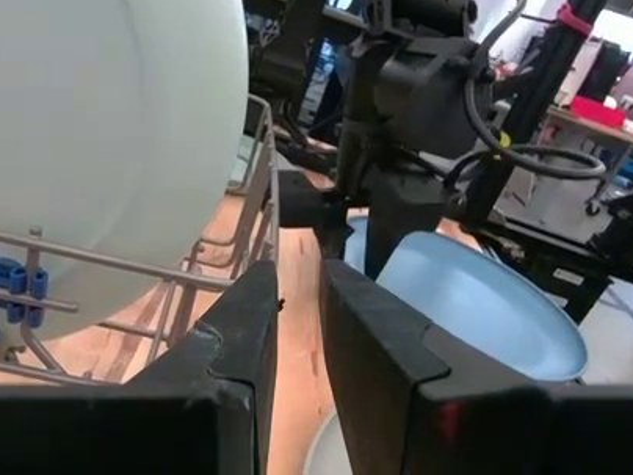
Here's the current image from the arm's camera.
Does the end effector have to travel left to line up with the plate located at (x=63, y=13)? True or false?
True.
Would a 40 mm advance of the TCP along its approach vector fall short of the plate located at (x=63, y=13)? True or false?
True.
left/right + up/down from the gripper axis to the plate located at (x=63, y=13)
68 mm to the left and 56 mm up.
